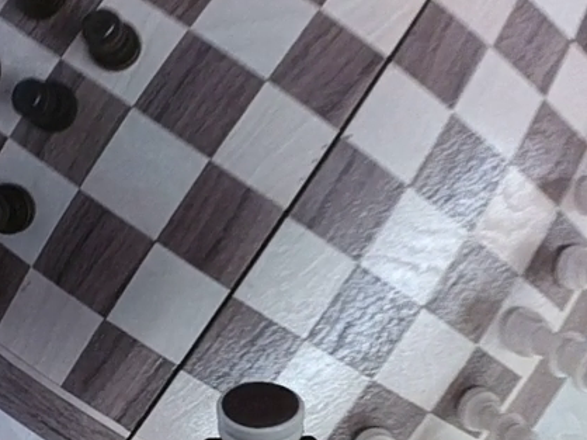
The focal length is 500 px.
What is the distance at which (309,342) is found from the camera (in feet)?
0.533

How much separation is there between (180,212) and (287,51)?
6.1 centimetres

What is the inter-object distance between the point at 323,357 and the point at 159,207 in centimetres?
7.4

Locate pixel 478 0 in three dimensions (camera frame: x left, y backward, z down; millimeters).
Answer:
(-69, -162, -79)

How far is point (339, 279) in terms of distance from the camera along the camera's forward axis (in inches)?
6.38

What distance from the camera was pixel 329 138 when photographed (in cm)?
15.7

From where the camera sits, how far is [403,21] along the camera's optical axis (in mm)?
158

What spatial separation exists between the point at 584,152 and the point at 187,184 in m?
0.154

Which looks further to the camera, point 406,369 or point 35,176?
point 406,369

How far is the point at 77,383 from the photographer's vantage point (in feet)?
0.492

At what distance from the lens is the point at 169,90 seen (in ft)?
0.484

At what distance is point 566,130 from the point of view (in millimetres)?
174

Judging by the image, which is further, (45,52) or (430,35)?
(430,35)

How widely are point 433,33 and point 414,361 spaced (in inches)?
4.55

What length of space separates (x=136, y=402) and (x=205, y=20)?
12.8cm

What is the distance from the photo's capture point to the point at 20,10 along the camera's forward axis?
135 mm

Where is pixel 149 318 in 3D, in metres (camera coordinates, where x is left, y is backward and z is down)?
(0.046, -0.152, 0.032)

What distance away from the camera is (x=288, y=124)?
15.4cm

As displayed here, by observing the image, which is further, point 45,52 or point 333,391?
point 333,391

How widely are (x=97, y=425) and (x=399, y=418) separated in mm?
108

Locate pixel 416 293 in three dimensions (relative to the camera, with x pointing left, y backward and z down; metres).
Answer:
(-0.043, -0.168, 0.025)
